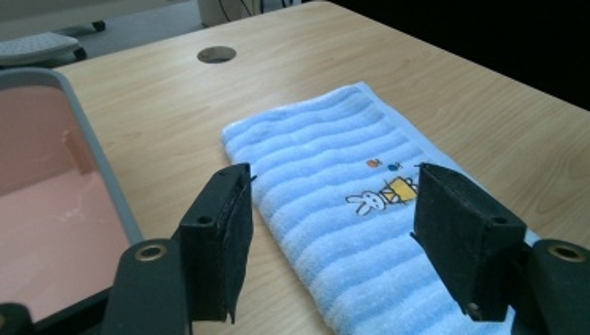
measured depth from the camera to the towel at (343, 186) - 25 centimeters
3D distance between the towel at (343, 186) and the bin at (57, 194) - 22 centimeters
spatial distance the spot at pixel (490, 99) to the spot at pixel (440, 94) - 5 centimeters
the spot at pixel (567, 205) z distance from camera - 26 centimeters
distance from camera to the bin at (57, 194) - 26 centimeters
